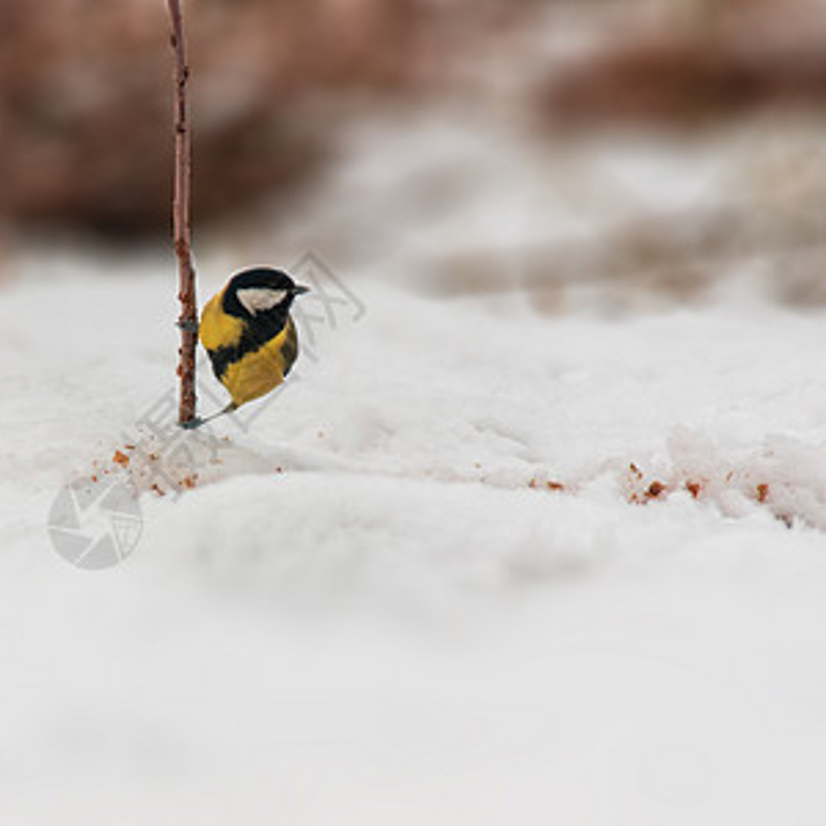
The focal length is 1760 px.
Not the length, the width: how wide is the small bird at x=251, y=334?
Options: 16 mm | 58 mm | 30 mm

58 mm

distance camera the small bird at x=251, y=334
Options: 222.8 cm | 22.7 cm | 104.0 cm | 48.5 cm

104.0 cm

